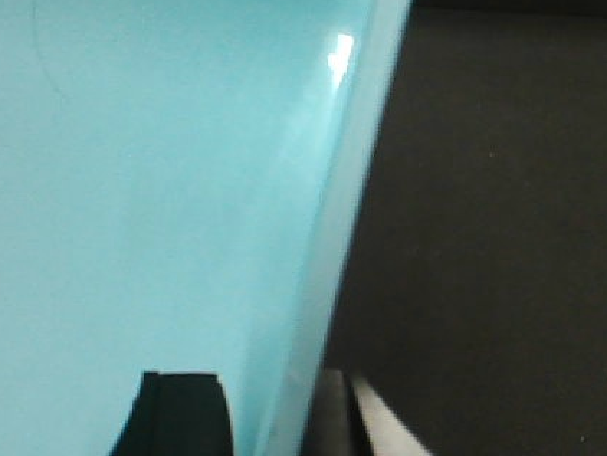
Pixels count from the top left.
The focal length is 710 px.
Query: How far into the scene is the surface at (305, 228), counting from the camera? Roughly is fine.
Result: About 18 centimeters.
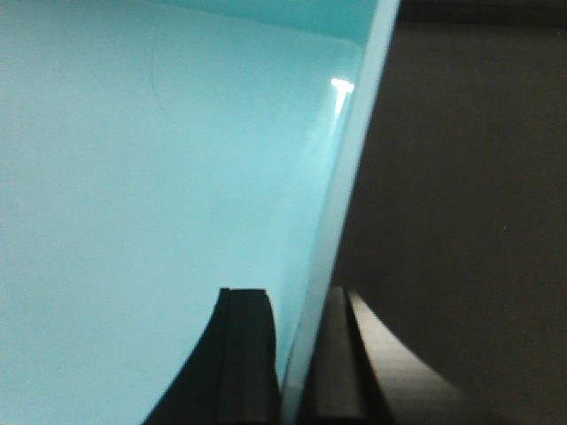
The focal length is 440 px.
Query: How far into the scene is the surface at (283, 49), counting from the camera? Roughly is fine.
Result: About 21 centimeters.
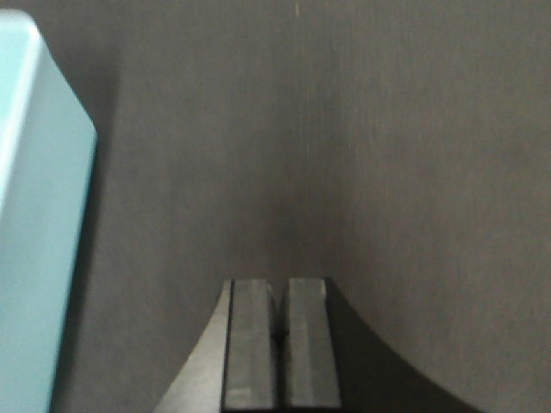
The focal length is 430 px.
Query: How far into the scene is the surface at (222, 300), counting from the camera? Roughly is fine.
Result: About 10 centimeters.
